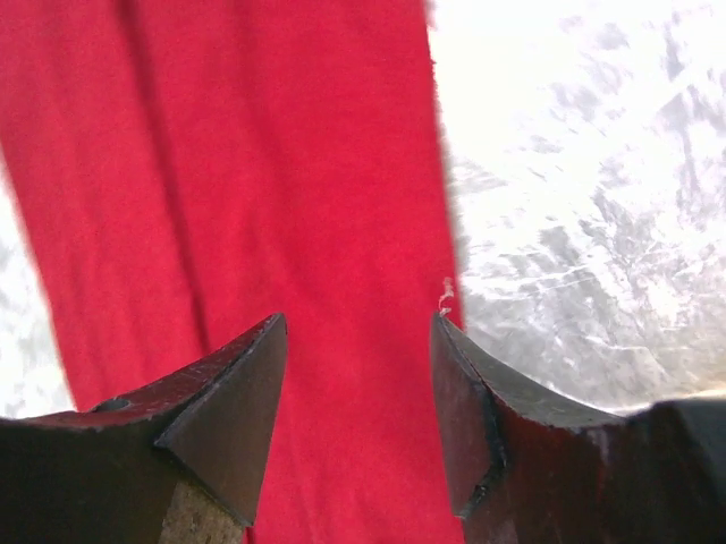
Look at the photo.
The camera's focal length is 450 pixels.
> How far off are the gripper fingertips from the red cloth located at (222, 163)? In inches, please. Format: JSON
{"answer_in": 5.6}
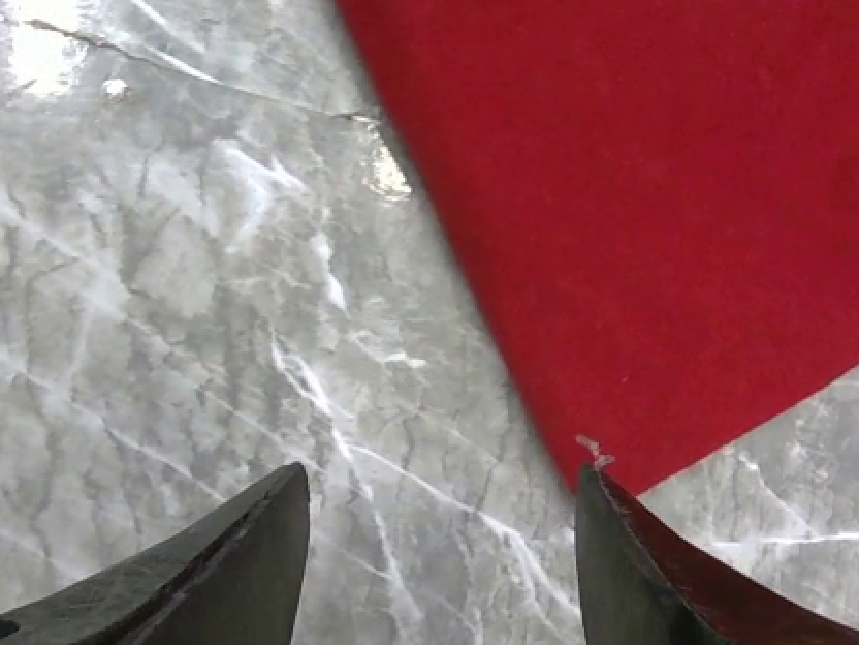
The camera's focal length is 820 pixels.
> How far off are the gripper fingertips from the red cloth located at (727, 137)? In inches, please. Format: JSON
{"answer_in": 4.6}
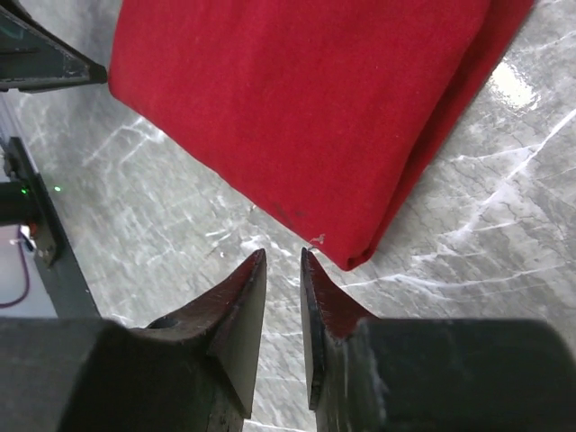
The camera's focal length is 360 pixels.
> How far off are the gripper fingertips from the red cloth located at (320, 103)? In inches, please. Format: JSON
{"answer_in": 3.2}
